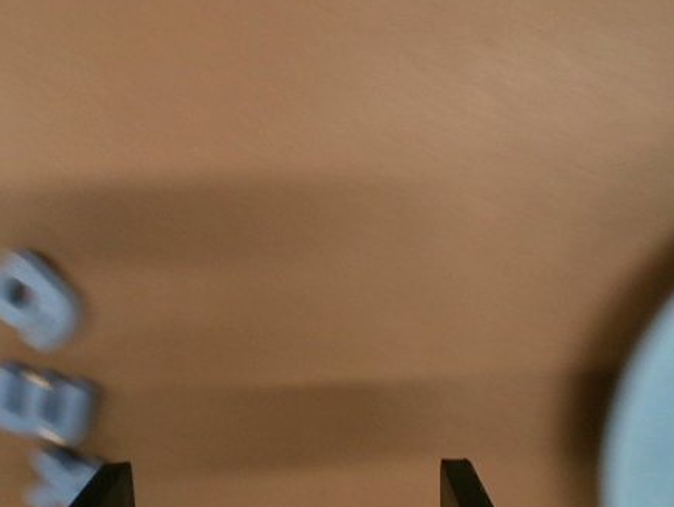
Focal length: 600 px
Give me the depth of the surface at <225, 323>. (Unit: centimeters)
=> Approx. 21.9 centimeters.
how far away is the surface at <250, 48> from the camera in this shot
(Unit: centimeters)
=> Approx. 20.4 centimeters.
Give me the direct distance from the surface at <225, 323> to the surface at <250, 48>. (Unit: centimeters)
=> Approx. 9.7 centimeters.
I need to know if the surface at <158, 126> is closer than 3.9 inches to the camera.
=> No.
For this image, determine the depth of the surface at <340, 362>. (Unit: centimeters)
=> Approx. 22.1 centimeters.
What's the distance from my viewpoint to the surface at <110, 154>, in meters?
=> Approx. 0.210 meters.
